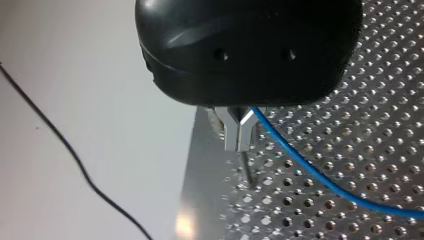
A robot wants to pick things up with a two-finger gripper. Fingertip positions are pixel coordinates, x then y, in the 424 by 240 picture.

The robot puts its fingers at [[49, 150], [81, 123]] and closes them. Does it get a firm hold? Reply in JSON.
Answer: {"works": true}

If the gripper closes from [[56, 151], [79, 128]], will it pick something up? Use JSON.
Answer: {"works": true}

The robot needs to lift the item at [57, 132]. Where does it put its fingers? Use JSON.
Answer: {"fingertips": [[60, 146], [77, 132]]}

